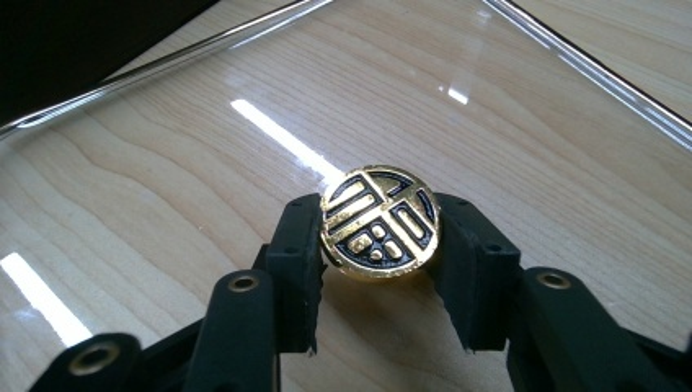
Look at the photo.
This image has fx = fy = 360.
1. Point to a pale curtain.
Pale curtain not found
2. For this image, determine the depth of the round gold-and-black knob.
89mm
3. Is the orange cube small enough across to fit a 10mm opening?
No orange cube in view
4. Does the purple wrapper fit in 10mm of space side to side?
Not visible
